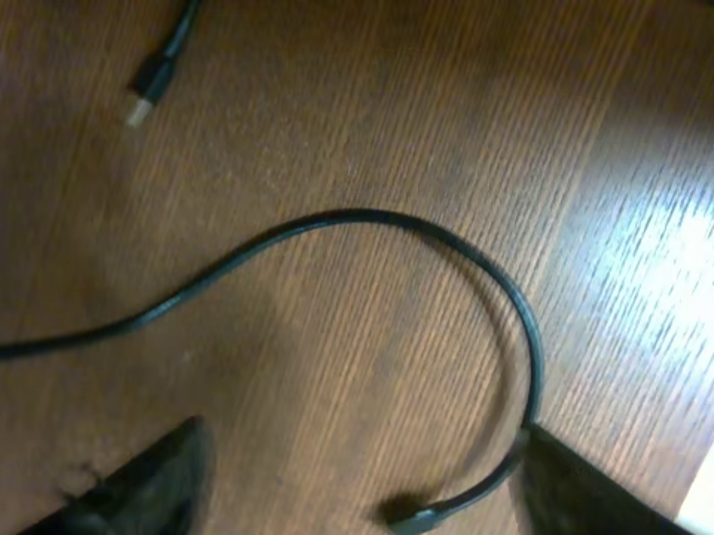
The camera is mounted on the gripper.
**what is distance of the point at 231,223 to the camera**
About 21.5cm.

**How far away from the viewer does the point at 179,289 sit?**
About 22.0cm.

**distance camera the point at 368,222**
About 20.9cm.

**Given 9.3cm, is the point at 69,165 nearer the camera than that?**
No.

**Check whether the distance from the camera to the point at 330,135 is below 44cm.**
Yes.

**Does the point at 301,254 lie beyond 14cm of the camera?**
Yes.

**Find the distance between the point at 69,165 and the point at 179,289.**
About 7.5cm.

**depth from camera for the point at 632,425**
About 20.5cm.

